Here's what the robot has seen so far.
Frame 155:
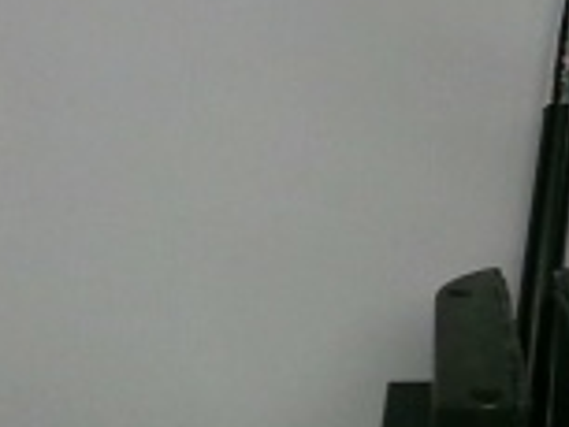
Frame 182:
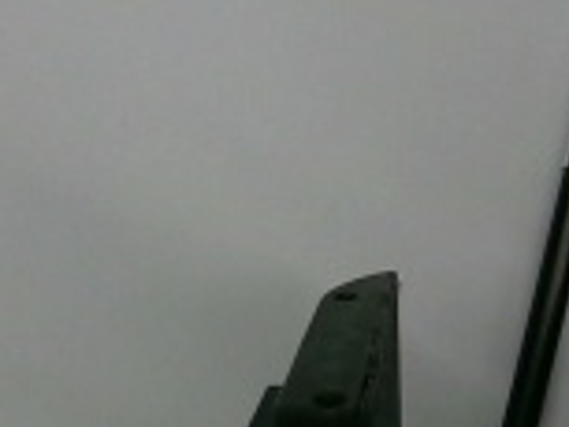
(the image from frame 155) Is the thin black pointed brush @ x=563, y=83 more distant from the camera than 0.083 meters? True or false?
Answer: True
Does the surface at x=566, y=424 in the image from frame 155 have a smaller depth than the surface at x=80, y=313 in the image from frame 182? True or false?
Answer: True
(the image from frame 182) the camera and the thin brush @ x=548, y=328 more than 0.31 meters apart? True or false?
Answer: False
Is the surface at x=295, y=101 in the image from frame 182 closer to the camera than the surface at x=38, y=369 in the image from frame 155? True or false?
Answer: False
